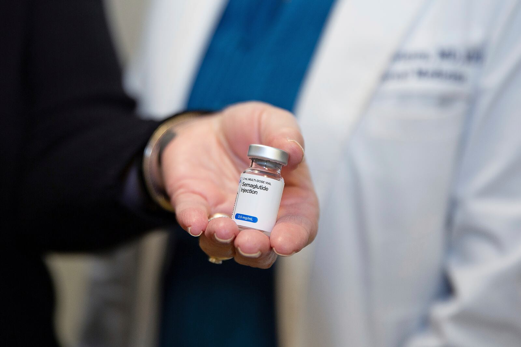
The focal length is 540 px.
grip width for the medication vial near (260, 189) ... 2.1cm
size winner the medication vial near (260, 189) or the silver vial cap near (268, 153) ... the medication vial
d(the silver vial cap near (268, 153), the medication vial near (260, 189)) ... 1.8cm
